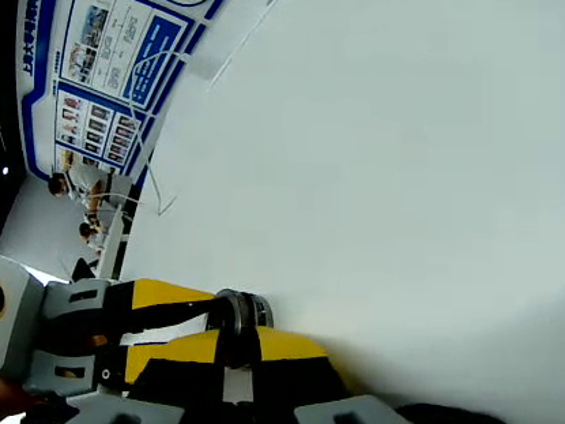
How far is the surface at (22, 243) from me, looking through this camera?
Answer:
286.0 centimetres
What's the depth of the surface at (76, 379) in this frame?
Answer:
10.4 centimetres
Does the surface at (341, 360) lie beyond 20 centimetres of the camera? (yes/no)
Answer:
no
